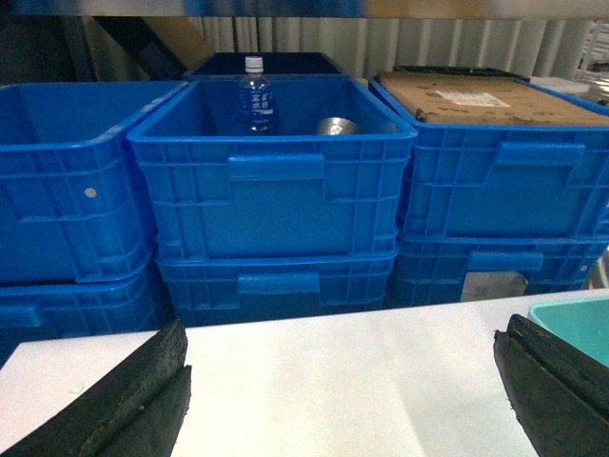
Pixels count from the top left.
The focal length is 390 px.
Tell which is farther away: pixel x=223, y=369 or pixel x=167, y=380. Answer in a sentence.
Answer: I'd go with pixel x=223, y=369.
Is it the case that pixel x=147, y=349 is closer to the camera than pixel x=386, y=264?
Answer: Yes
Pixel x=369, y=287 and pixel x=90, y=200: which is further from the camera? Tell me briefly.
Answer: Pixel x=369, y=287, I'd say.
